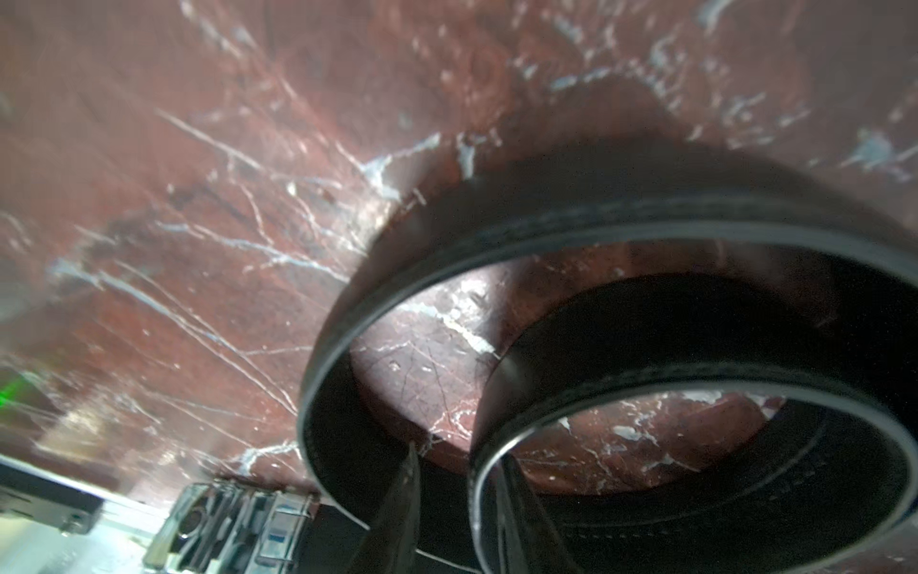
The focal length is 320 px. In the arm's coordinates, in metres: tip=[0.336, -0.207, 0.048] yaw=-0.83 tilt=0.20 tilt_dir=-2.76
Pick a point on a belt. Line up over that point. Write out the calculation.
Belt: at (817, 487)
Spot straight below the gripper: (464, 379)
Offset right in the picture ≈ 0.117 m
Offset up in the picture ≈ -0.016 m
Picture right, in the arm's axes = (cos(yaw), sin(yaw)) = (cos(-0.83), sin(-0.83)) = (0.675, -0.738)
Picture up, in the arm's axes = (-sin(yaw), cos(yaw)) = (0.738, 0.675)
Move = offset right * picture right + offset up * picture up = 0.117 * (0.675, -0.738) + (-0.016) * (0.738, 0.675) = (0.067, -0.097) m
New position = tip + move = (0.336, -0.207) + (0.067, -0.097) = (0.403, -0.304) m
Distance to move = sqrt(0.067^2 + (-0.097)^2) = 0.118 m
Lined up already (within 0.02 m)? 0.118 >= 0.02, so no
